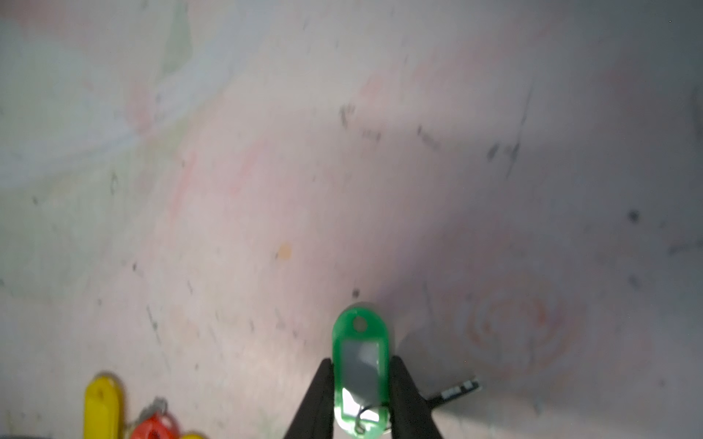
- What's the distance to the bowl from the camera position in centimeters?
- can't see any bowl
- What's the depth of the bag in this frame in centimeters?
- bag not visible
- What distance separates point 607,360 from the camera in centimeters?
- 8.5 centimeters
